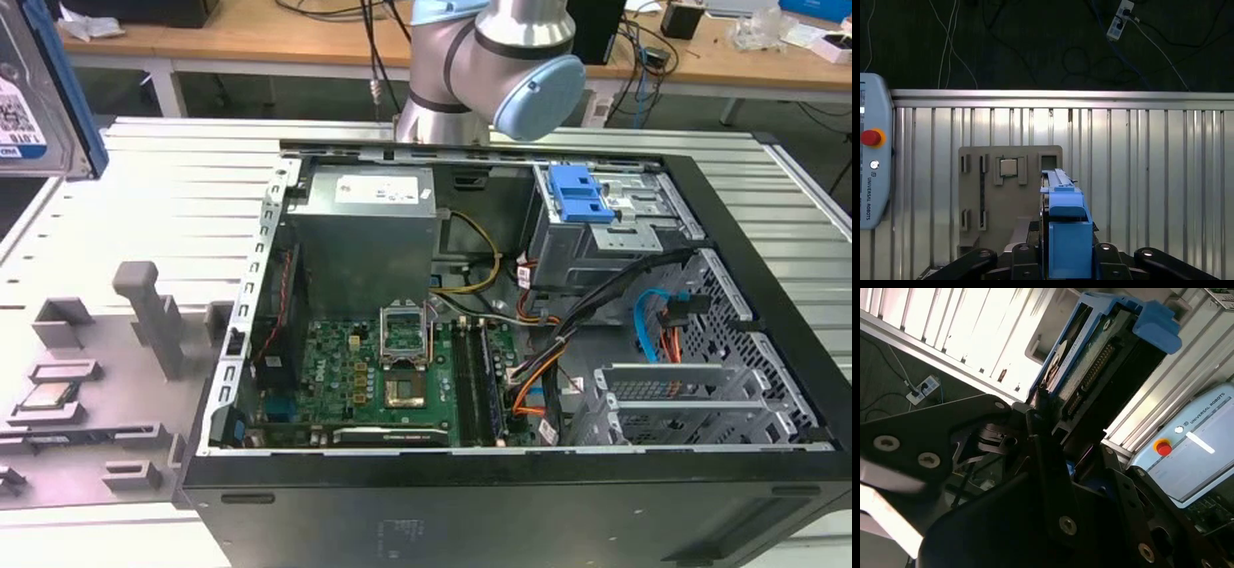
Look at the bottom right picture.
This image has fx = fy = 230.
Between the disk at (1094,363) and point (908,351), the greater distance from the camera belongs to point (908,351).
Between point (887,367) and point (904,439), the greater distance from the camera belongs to point (887,367).
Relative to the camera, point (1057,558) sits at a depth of 6 cm.
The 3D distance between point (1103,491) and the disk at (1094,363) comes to 6 cm.
